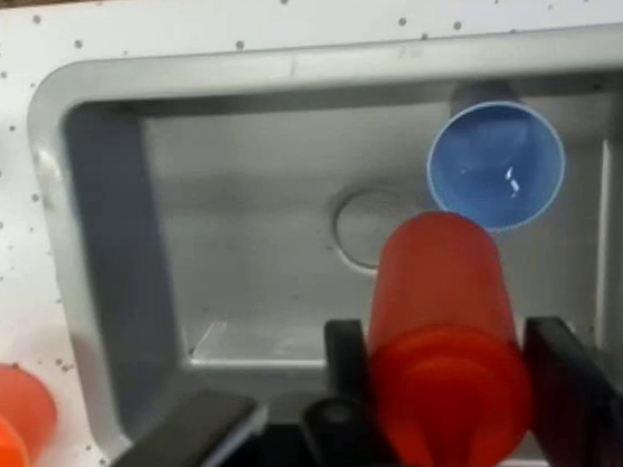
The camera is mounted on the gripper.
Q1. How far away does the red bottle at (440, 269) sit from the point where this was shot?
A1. 17.9 cm

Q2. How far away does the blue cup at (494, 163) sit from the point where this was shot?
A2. 31.7 cm

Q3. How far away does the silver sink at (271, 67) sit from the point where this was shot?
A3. 29.6 cm

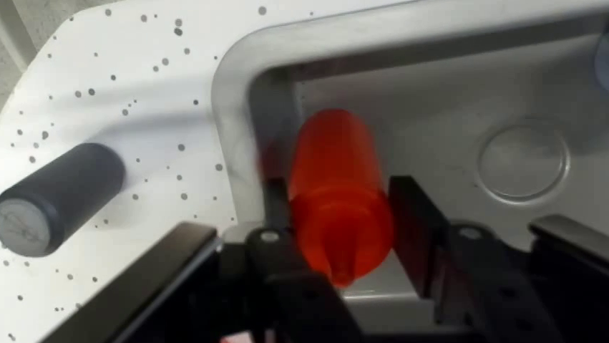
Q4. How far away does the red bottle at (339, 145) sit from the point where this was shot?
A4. 18.6 cm

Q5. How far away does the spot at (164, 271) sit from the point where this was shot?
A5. 10.9 cm

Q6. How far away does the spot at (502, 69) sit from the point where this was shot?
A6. 25.1 cm

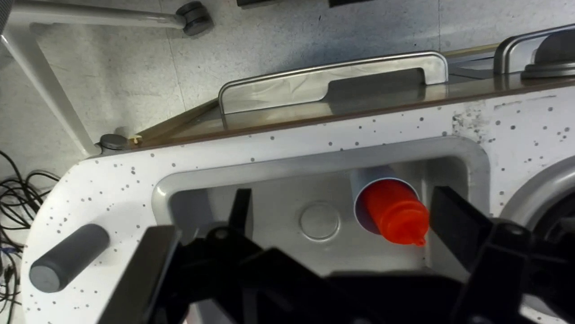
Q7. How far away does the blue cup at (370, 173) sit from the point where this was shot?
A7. 25.5 cm

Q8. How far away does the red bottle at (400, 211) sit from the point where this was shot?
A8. 21.7 cm

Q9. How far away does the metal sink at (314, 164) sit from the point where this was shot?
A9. 23.9 cm

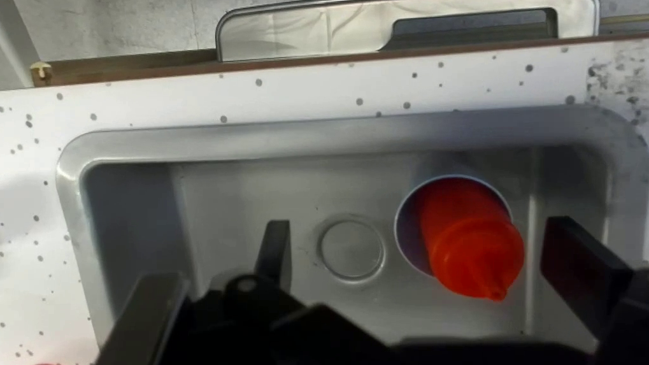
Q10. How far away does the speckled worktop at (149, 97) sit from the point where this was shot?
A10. 20.5 cm

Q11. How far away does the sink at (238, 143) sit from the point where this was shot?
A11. 19.8 cm

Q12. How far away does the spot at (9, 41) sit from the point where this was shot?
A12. 68.7 cm

